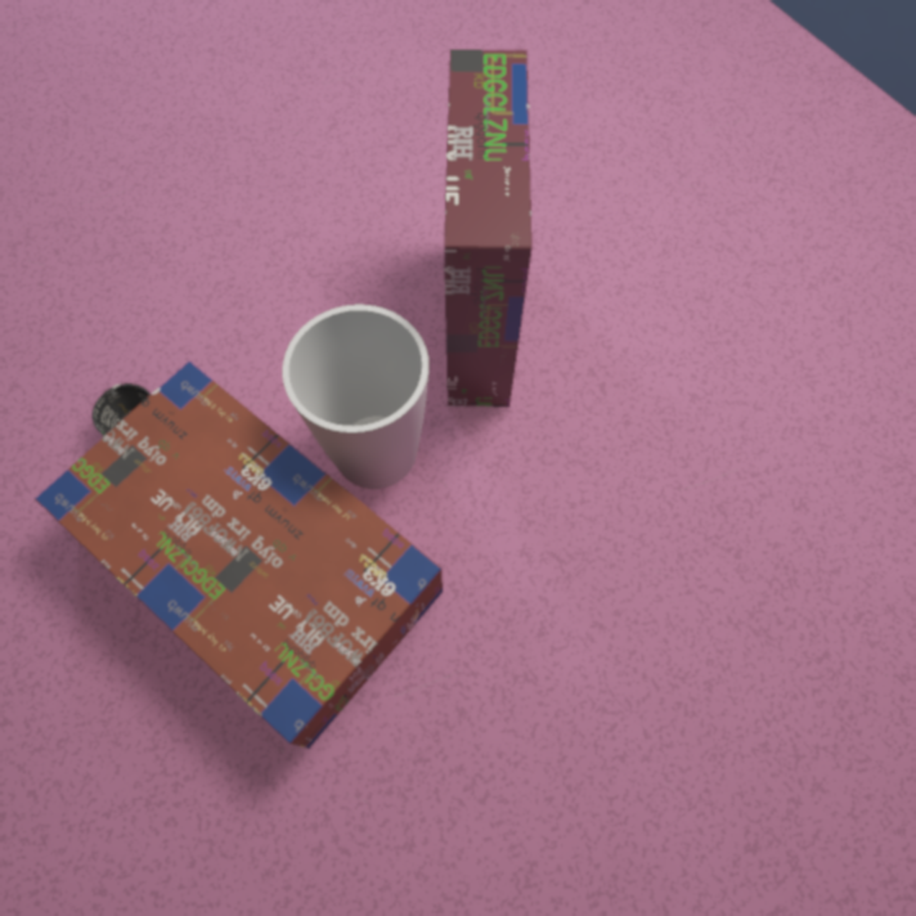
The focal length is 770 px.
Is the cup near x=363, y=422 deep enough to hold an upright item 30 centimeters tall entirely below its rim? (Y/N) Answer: N
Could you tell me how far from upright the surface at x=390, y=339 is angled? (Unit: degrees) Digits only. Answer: 4
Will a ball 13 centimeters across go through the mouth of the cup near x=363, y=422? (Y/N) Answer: N
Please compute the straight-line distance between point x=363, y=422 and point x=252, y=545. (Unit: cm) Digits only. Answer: 16
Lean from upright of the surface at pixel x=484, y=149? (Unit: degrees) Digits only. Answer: 90
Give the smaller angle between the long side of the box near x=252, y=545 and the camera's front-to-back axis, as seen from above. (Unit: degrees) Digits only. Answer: 50
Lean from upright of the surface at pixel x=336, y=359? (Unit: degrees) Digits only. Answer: 5
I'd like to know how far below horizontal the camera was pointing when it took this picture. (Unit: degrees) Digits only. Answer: 67
